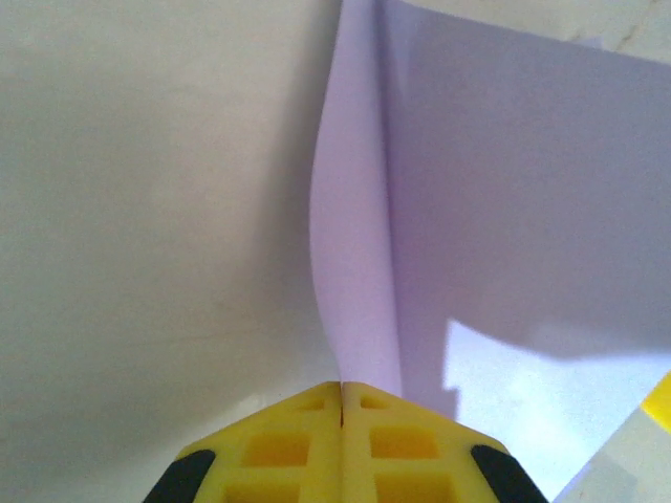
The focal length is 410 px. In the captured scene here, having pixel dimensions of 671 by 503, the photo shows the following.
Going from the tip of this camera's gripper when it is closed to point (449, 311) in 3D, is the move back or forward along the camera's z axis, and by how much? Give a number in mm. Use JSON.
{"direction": "forward", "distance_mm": 36}

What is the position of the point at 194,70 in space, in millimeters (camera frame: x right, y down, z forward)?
(-26, -33, 75)

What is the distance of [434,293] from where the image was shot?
0.127 m

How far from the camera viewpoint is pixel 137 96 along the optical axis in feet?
0.236

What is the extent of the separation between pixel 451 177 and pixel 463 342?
5.3cm

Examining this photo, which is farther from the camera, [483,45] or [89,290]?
[483,45]

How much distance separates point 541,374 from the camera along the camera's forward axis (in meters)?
0.136

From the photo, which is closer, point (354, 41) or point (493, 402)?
point (354, 41)

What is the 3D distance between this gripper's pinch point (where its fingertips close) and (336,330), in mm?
20

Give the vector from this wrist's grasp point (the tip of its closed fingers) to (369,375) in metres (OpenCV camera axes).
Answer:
(0.008, 0.001, 0.026)

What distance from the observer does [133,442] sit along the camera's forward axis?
0.086 metres

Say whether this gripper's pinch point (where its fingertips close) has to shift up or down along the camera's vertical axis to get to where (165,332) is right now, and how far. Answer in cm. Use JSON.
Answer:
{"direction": "up", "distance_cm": 1.8}

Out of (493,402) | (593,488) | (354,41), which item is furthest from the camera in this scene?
(593,488)

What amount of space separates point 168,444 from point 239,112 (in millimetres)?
73

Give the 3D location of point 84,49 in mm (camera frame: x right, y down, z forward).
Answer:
(-41, -33, 66)

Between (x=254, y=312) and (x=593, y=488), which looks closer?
(x=254, y=312)

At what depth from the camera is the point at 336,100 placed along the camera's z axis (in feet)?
0.304

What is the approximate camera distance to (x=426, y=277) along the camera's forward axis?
4.89 inches

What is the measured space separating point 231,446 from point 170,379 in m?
0.030

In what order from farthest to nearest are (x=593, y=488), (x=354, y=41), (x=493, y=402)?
1. (x=593, y=488)
2. (x=493, y=402)
3. (x=354, y=41)

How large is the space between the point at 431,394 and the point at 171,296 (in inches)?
3.55

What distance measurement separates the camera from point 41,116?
6.6cm

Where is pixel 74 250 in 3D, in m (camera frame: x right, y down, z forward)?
(-0.046, 0.000, 0.073)

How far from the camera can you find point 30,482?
3.08 inches

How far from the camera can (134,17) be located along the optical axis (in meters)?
0.069

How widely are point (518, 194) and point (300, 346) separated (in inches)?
3.27

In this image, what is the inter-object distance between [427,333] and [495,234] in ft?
0.125
